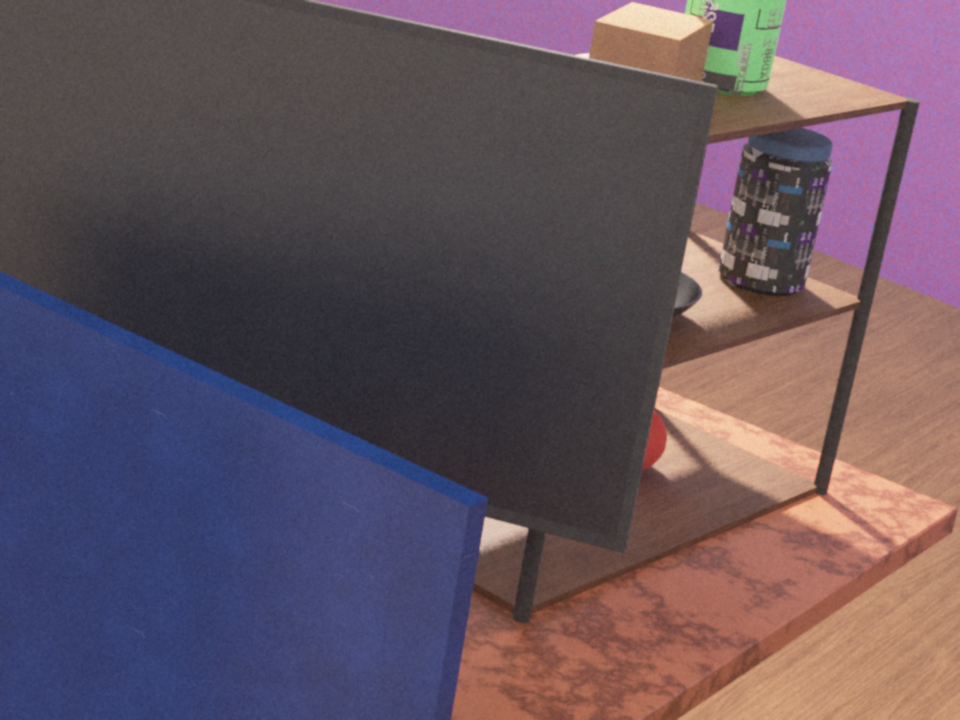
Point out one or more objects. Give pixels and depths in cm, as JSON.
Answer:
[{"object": "jar", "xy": [776, 211], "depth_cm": 190.0}]

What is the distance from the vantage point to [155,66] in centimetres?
154.9

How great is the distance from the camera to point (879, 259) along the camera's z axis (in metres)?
1.95

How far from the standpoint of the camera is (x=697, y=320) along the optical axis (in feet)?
6.04

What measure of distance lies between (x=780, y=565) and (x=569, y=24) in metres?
4.17

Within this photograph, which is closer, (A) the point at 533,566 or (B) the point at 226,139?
(B) the point at 226,139

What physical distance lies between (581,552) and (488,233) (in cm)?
41.3

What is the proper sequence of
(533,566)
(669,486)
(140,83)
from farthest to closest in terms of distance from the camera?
(669,486) → (533,566) → (140,83)

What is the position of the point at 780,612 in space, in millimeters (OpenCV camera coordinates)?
(266, 224, 1789)

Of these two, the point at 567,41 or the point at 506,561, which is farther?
the point at 567,41

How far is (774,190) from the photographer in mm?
1894

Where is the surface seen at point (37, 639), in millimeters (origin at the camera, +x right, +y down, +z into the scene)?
(-334, 211, 1522)

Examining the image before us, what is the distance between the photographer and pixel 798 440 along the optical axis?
415.7cm

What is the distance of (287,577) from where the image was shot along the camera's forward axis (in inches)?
53.02

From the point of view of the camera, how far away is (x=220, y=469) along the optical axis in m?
1.36

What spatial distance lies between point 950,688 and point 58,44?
2.18 meters

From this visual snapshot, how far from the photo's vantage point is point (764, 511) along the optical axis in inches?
77.61

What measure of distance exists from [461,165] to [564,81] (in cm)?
10.3
